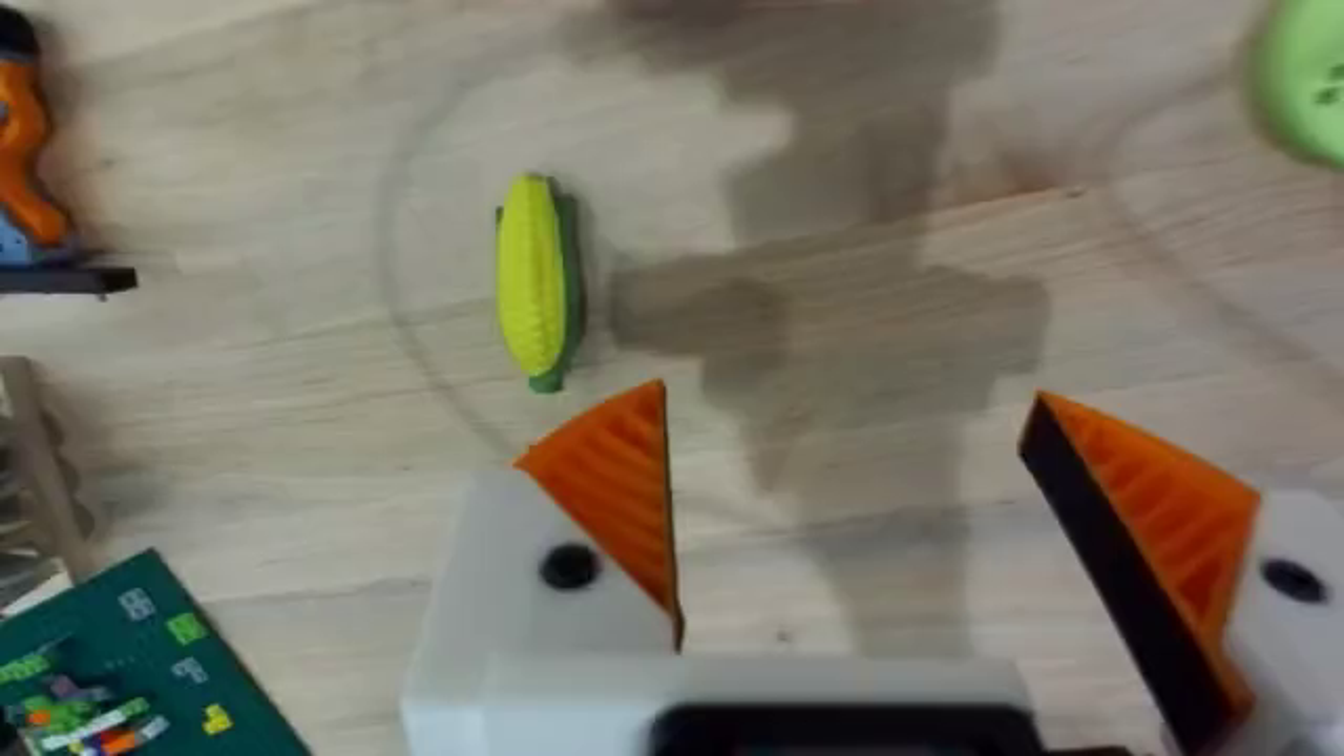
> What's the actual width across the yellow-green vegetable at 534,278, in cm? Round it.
Approx. 4 centimeters
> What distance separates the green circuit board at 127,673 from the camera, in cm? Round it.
Approx. 44 centimeters
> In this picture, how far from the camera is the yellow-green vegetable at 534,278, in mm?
Approx. 320 millimeters
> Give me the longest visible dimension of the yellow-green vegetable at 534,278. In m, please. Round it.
Approx. 0.09 meters
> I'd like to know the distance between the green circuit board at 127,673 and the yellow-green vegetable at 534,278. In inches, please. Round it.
Approx. 14 inches
